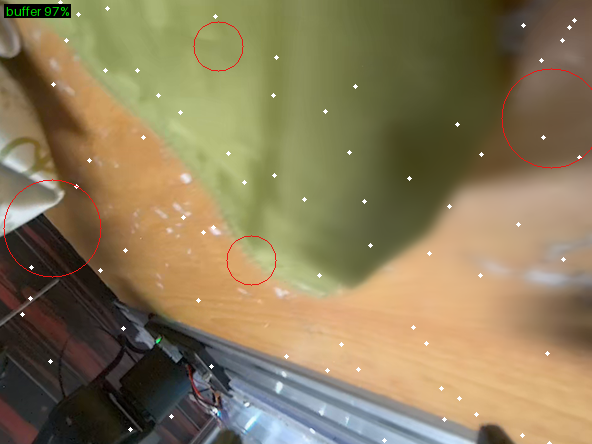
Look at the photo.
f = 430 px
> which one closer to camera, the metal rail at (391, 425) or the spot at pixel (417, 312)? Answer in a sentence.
The nearer to the camera, of the metal rail at (391, 425) and the spot at pixel (417, 312), is the spot at pixel (417, 312).
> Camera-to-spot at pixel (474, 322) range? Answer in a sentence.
In this image, the depth of the spot at pixel (474, 322) is roughly 4.4 in.
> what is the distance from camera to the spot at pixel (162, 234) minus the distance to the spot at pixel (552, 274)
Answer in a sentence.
The depth of the spot at pixel (162, 234) exceeds that of the spot at pixel (552, 274) by 8.0 in.
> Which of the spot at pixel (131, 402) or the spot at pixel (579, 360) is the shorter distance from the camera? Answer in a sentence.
Between the spot at pixel (131, 402) and the spot at pixel (579, 360), the one closer to the camera is the spot at pixel (579, 360).
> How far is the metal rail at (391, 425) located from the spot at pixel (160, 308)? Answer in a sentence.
The straight-line distance between the metal rail at (391, 425) and the spot at pixel (160, 308) is 13.4 in.
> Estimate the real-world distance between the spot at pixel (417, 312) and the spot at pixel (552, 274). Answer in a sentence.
The straight-line distance between the spot at pixel (417, 312) and the spot at pixel (552, 274) is 2.0 in.
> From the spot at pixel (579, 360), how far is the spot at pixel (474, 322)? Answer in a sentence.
The vector from the spot at pixel (579, 360) to the spot at pixel (474, 322) has a length of 1.0 in.
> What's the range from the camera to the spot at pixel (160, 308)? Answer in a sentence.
The distance from the camera to the spot at pixel (160, 308) is 19.3 in.
